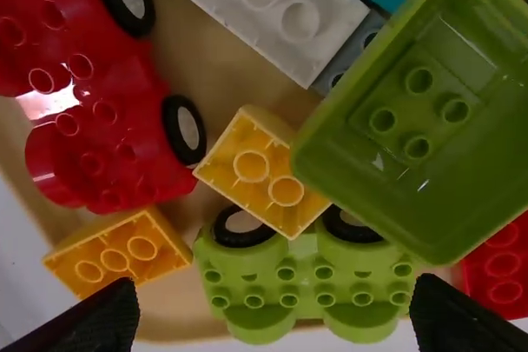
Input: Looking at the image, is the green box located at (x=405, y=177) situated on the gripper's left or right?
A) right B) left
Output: A
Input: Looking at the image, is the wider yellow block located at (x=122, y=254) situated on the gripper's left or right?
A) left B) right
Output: A
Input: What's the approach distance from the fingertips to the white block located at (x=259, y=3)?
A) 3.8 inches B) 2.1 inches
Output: B
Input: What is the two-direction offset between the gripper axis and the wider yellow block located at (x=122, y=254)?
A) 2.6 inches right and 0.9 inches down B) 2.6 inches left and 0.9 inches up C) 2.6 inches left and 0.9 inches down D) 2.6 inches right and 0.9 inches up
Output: C
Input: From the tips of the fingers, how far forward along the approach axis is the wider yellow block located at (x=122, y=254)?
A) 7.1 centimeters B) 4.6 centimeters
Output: B
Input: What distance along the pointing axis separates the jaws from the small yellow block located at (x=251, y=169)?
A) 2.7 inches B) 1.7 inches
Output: B
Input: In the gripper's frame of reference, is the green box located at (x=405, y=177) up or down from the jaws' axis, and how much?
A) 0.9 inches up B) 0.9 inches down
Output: A
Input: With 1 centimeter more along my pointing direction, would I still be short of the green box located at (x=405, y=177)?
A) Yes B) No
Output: A
